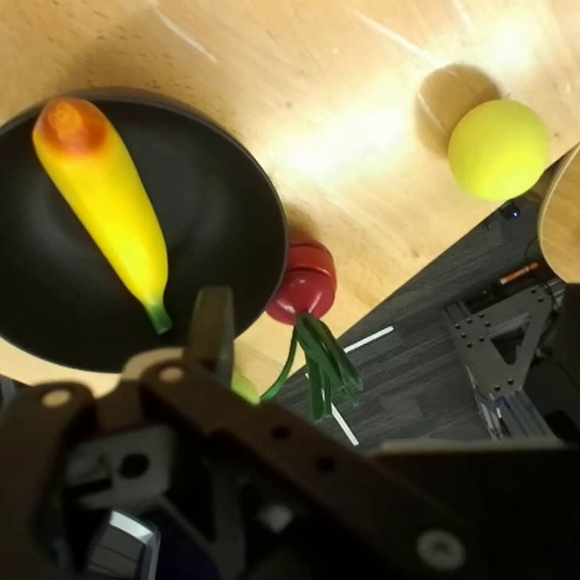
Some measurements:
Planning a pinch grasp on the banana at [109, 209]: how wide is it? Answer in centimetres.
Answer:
3.4 centimetres
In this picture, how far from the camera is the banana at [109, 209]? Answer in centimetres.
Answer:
27.3 centimetres
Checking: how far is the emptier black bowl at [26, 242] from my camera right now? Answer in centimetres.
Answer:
32.8 centimetres
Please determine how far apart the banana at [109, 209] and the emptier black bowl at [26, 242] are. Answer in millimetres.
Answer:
85 millimetres
